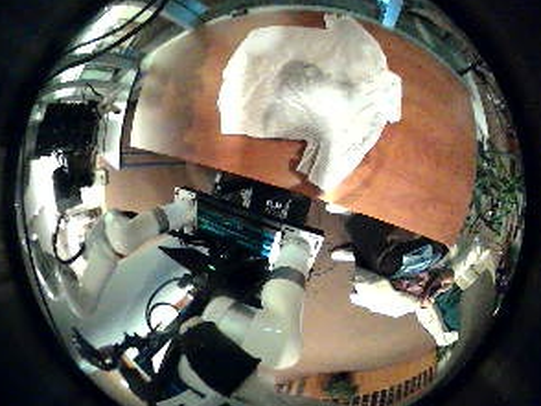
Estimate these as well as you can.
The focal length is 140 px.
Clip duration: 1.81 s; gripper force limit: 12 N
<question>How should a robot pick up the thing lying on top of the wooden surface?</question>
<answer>Pinch the soft fabric gently at an edge or corner and lift it slowly so that it doesn't bunch up or snag.</answer>
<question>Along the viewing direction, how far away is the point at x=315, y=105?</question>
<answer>25.7 centimetres</answer>
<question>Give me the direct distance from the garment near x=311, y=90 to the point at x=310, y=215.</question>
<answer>91.5 centimetres</answer>
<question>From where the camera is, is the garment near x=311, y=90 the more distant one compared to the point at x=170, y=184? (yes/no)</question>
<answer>no</answer>
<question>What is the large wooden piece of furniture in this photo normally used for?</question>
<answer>It is a table, normally used as a flat surface for placing things or working on.</answer>
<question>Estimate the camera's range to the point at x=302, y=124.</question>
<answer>27.5 centimetres</answer>
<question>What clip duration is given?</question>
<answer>1.81 s</answer>
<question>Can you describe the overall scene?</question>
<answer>A round fisheye view shows a wooden surface with a piece of pale fabric spread on it. Below it are white robot arms and dark equipment, with more cloth items piled to the right. Green plants are visible near the right edge.</answer>
